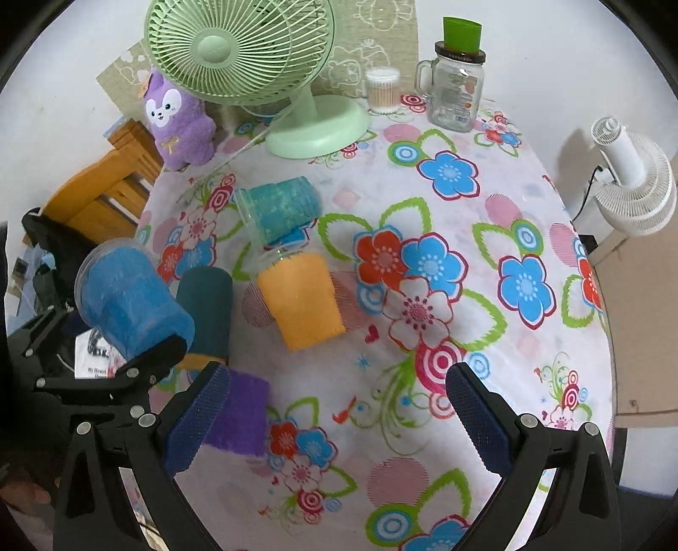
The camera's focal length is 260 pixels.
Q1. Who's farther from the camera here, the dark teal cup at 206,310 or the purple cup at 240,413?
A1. dark teal cup

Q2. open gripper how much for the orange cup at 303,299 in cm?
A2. 6.0

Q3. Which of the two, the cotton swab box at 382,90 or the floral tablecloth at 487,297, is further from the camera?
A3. cotton swab box

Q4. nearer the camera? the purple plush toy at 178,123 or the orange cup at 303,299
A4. orange cup

